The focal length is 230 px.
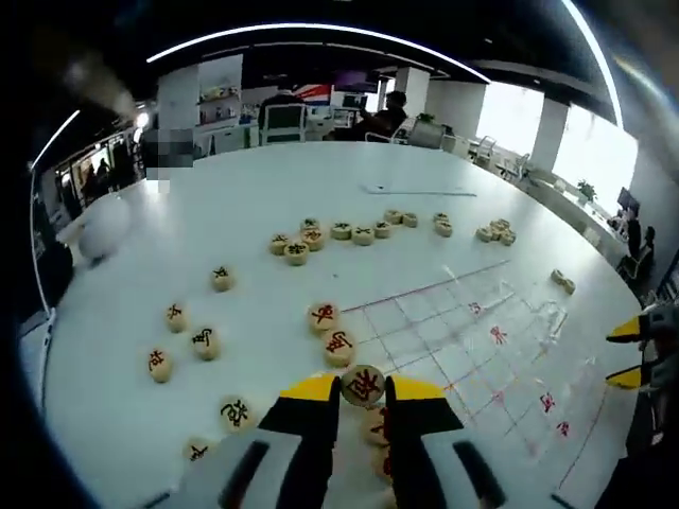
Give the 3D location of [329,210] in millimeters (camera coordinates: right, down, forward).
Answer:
(-39, -94, 316)

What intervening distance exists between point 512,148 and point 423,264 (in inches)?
203.46

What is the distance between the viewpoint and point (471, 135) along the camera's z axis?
4044 millimetres

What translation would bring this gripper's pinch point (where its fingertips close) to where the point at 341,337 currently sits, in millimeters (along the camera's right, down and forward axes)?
(-8, -7, 28)

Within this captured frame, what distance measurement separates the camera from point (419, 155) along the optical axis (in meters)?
0.75

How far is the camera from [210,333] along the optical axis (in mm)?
139

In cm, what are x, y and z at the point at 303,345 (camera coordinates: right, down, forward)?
(-3.9, 5.2, 15.7)

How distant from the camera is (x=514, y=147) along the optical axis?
325.4 cm

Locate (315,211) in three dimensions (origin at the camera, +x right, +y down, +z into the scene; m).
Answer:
(-0.058, -0.092, 0.310)

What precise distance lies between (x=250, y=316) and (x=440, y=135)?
302.3 cm

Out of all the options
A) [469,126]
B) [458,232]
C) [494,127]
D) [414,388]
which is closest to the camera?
[414,388]

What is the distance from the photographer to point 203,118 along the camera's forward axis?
216.2cm

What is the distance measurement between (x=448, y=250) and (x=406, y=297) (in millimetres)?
110

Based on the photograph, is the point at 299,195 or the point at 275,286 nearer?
the point at 275,286

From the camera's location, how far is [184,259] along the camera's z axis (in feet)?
0.69

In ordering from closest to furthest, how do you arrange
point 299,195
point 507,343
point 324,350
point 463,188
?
point 324,350
point 507,343
point 299,195
point 463,188

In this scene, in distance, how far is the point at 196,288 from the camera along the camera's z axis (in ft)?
0.60

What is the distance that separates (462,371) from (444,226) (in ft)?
0.68

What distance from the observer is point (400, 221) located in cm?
30.6

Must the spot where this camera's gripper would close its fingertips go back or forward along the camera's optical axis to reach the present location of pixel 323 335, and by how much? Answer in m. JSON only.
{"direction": "forward", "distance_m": 0.040}

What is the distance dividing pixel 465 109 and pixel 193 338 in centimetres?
618.7

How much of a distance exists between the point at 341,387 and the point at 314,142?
0.89 metres

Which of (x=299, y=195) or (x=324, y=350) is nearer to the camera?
(x=324, y=350)

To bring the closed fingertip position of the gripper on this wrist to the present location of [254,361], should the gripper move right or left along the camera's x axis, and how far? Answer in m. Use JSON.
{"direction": "left", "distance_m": 0.071}

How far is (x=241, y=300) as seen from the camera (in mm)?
180

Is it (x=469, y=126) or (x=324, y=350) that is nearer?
(x=324, y=350)

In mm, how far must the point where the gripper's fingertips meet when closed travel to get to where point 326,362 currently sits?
32
